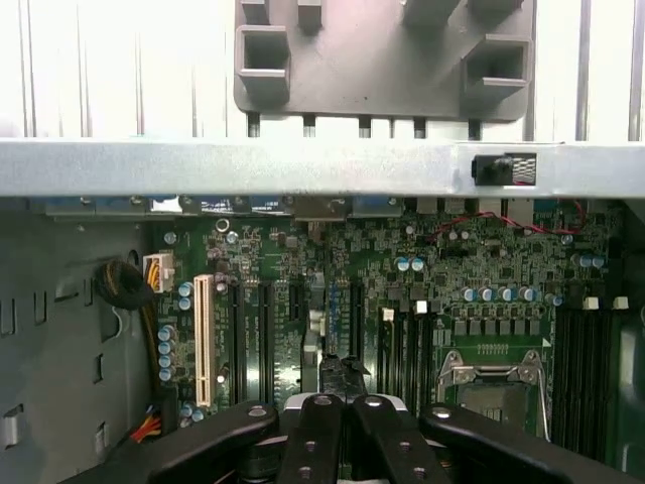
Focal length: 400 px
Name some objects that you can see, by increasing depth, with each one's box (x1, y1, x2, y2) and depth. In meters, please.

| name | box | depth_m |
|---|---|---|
| black cable bundle | [95, 260, 154, 311] | 0.207 |
| green motherboard | [154, 204, 622, 436] | 0.255 |
| gray plastic tray | [234, 0, 534, 121] | 0.281 |

